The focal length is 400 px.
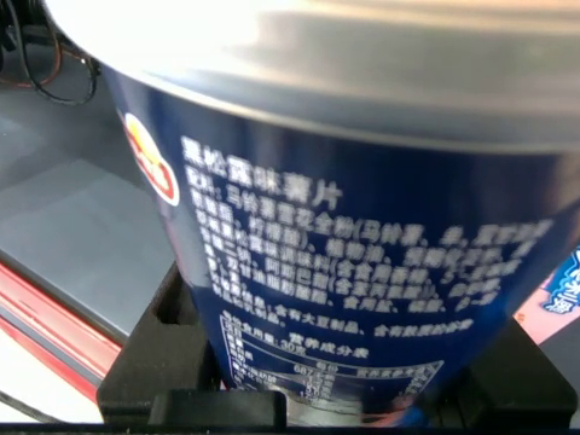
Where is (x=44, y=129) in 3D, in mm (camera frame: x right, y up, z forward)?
(-280, 100, 445)

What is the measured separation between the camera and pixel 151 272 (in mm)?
330

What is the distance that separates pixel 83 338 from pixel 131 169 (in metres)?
0.17

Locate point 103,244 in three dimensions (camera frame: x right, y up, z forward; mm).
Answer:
(-166, -24, 350)

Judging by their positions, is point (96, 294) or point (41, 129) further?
point (41, 129)

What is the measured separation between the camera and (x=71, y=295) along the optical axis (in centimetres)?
32.1

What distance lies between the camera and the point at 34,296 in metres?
0.34

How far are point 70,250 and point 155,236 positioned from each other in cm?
7.4

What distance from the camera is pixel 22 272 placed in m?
0.34

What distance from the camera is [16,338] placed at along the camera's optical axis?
134.6 cm

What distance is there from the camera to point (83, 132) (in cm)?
44.1

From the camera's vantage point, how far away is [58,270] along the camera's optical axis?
335 mm

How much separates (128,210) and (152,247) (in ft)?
0.17

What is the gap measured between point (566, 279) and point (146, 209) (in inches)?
12.96

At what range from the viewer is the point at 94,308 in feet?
1.03

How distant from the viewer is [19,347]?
4.448 ft

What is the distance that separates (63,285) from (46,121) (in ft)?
0.76

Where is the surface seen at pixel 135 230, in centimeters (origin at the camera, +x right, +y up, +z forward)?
(-14.0, -1.2, 35.8)

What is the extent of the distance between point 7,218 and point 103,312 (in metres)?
0.15
